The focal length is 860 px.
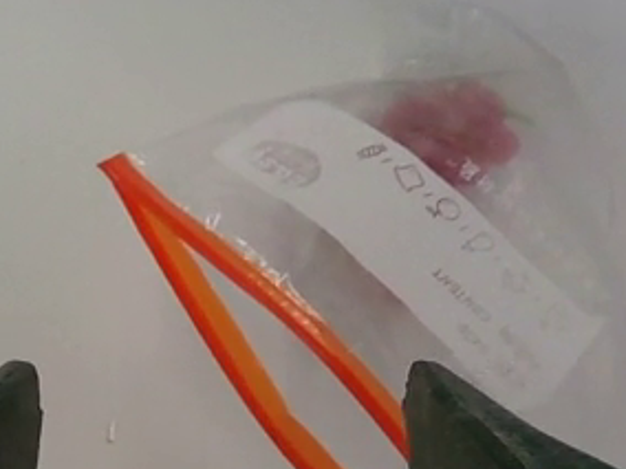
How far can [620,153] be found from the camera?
1.783 ft

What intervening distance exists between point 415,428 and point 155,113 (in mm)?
276

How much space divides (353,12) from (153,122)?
145 mm

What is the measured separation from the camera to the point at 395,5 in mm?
492

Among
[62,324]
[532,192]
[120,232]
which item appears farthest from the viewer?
[532,192]

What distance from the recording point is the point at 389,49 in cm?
47.7

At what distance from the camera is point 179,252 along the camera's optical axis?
0.913ft

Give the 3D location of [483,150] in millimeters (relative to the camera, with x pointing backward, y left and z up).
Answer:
(-423, -80, 39)

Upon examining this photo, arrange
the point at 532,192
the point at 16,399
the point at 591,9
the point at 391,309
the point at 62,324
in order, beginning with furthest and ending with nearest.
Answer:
the point at 591,9 > the point at 532,192 > the point at 62,324 > the point at 391,309 > the point at 16,399

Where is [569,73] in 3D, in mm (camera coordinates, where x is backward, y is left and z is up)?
(-548, -155, 97)

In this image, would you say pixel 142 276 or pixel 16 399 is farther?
pixel 142 276

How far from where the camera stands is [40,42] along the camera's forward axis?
0.372 m

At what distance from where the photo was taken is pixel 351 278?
0.917 ft

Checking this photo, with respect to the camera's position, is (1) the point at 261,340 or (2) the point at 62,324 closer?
(2) the point at 62,324

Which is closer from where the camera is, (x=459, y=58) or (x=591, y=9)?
(x=459, y=58)

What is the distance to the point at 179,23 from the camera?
0.413 m

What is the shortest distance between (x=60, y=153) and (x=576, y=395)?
0.934 ft

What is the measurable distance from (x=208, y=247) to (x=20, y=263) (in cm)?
10.4

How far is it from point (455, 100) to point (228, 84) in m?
0.112

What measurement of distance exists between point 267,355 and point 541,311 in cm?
12.2

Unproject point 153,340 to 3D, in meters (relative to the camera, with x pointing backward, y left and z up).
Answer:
(-0.348, 0.066, -0.043)

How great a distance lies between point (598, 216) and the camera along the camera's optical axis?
20.18 inches

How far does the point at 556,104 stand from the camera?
52.9 cm
